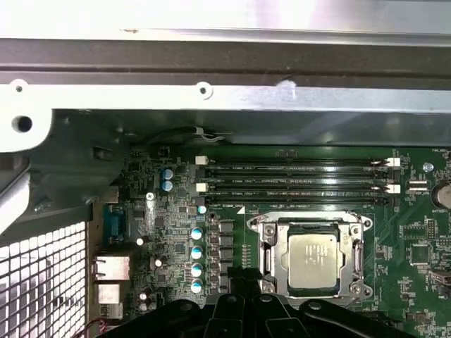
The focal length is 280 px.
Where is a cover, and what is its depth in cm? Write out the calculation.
Location: (271, 259)
Edge pixels: (259, 258), (363, 258)
Size in pixels = 363 − 259 = 104 px
True size ≈ 8.3 cm
Distance from the camera = focal length × true size ÷ size in pixels = 280 × 8.3 ÷ 104 = 22.3 cm
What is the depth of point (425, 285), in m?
0.23
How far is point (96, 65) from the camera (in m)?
0.07
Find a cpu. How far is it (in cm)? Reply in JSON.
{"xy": [313, 262], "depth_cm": 21.7}
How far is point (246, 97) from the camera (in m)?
0.08
